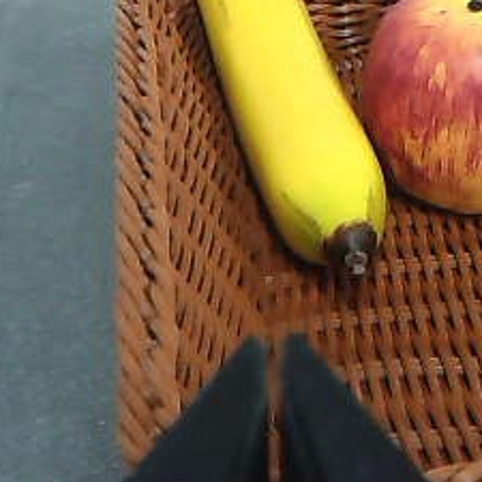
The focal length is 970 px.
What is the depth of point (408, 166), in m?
0.308
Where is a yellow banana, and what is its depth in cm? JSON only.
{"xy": [313, 163], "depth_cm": 28.1}
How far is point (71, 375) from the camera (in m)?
0.284
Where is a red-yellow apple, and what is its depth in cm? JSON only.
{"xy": [470, 93], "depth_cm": 28.7}
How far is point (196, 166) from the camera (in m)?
0.295
